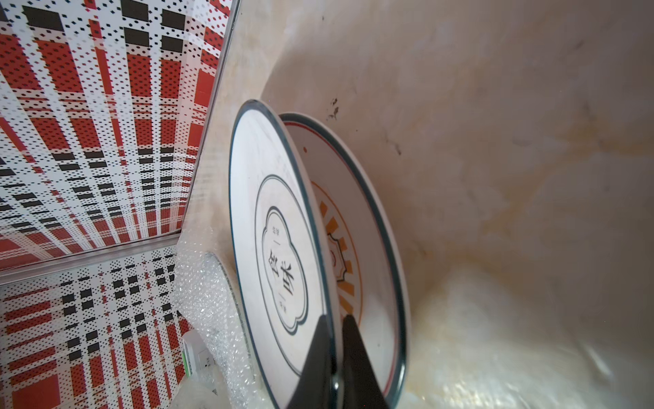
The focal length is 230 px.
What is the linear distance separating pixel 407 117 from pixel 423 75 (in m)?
0.016

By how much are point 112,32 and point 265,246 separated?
0.274 m

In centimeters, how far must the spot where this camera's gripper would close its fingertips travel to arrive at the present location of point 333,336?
2.6

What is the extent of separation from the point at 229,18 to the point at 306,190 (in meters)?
0.284

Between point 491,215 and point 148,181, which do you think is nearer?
point 491,215

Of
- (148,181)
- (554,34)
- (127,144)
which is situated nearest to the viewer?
(554,34)

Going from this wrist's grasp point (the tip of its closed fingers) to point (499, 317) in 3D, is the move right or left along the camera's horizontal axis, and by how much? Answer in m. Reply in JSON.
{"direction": "right", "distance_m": 0.061}

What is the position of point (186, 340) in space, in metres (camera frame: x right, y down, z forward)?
(-0.340, 0.312, 0.550)

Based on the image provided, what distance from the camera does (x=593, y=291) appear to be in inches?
2.56

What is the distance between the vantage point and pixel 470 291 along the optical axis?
89 mm

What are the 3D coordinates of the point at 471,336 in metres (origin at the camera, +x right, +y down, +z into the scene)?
(0.057, 0.050, 0.091)

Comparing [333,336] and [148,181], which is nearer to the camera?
[333,336]

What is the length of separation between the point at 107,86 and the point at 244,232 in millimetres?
273

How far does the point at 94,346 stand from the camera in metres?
0.634

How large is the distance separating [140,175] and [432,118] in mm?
571

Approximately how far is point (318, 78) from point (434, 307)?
0.130 meters

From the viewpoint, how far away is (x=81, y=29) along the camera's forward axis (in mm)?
229

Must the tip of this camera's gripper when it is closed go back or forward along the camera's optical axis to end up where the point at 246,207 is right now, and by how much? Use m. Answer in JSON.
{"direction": "forward", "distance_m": 0.095}

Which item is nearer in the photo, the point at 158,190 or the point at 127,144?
the point at 127,144

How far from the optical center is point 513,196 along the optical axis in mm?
76

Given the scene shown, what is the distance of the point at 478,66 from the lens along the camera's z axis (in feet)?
0.260

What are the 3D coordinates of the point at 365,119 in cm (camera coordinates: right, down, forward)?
(1.9, -3.9, 11.7)

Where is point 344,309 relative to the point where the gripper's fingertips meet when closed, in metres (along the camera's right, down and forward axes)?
(0.008, 0.002, 0.026)

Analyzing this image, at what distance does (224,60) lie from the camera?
25.9cm

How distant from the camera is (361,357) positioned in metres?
0.071

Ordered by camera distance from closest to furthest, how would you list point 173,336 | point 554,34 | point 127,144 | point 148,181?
point 554,34 < point 127,144 < point 148,181 < point 173,336

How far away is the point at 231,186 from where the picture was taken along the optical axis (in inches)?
7.73
